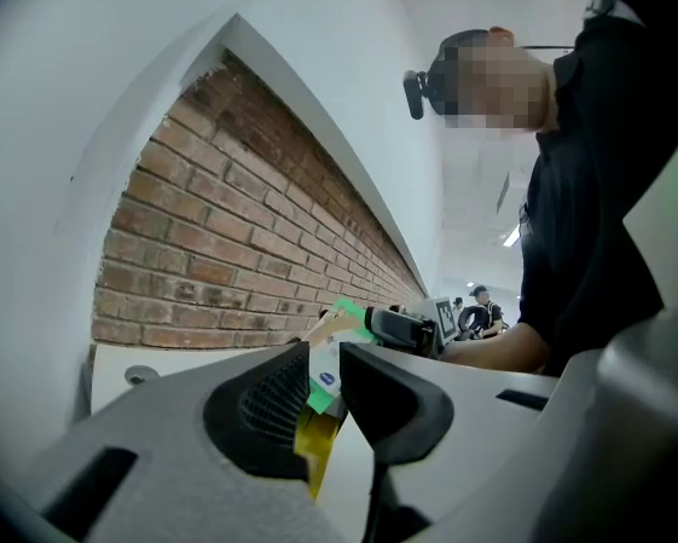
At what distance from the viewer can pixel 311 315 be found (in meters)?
0.745

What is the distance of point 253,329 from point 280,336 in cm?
13.5

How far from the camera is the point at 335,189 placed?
0.678 meters

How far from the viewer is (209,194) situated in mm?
323

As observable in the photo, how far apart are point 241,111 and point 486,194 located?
145.90 inches

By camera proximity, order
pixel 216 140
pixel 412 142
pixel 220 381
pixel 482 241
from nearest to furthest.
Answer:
1. pixel 220 381
2. pixel 216 140
3. pixel 412 142
4. pixel 482 241

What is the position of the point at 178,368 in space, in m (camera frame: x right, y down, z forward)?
(-0.332, 0.215, 0.285)

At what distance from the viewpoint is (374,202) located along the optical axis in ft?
2.552

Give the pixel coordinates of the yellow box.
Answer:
(314,449)

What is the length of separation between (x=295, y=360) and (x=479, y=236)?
16.511 feet

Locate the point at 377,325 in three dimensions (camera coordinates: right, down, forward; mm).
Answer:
(39, 55, 182)

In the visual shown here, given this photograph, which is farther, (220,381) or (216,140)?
(216,140)

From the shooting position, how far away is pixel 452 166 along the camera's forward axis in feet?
7.493

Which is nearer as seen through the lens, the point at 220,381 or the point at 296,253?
the point at 220,381

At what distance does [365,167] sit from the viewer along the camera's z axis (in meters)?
0.543

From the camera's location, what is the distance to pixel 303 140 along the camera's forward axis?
1.599 feet

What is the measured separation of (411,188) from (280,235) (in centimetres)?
92.1

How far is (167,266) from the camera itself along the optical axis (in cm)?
28.6

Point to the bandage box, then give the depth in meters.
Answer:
(326, 374), 0.188 meters
